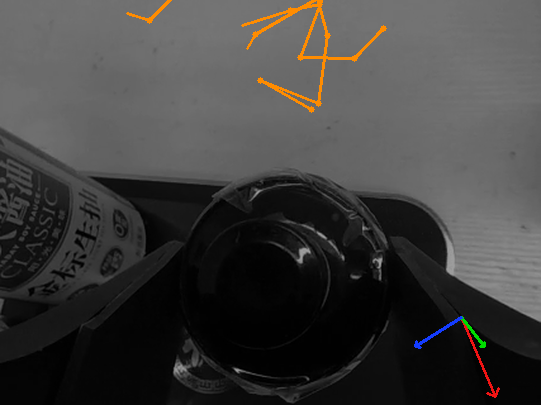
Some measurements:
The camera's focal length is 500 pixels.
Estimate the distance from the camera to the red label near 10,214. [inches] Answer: 6.9 inches.
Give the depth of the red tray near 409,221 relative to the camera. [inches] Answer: 10.0 inches.
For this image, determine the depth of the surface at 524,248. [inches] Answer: 9.7 inches.
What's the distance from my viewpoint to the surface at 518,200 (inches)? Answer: 10.0 inches.
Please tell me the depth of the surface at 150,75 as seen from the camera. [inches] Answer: 13.1 inches.
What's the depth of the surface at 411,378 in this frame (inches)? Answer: 4.6 inches.
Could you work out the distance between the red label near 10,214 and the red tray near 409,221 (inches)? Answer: 7.0 inches.
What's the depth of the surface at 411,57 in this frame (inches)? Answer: 11.5 inches.
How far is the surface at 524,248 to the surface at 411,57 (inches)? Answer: 5.0 inches.
